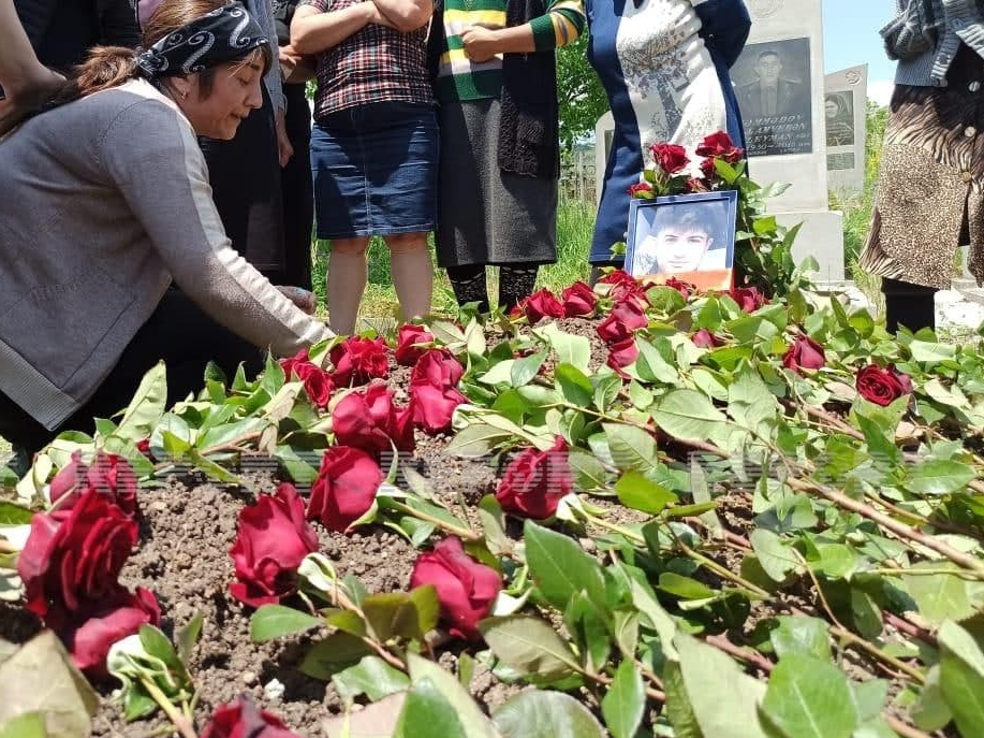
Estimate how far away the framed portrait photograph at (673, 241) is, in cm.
249.2
